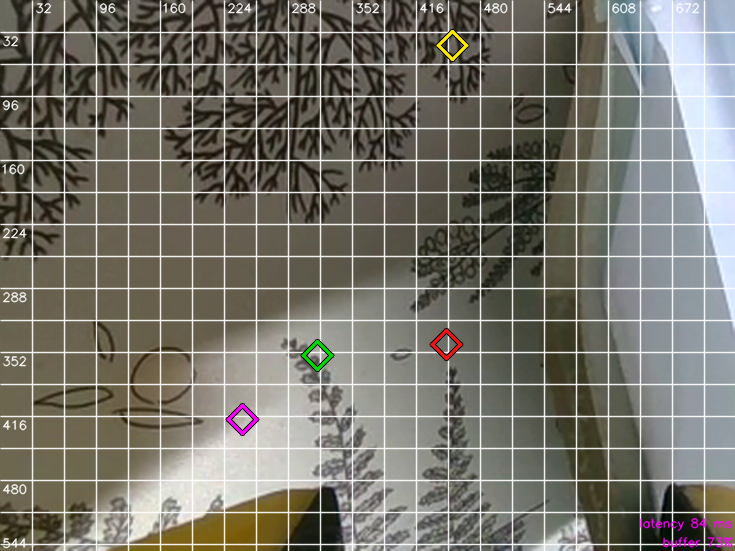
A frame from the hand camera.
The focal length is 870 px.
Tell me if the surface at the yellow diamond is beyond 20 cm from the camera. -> No
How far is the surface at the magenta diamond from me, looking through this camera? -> Around 11.3 cm
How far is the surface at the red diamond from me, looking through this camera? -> Around 12.7 cm
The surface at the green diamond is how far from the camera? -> Around 11.6 cm
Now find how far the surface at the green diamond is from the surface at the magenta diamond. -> Around 1.2 cm
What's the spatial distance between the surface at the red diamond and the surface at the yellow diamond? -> Around 4.3 cm
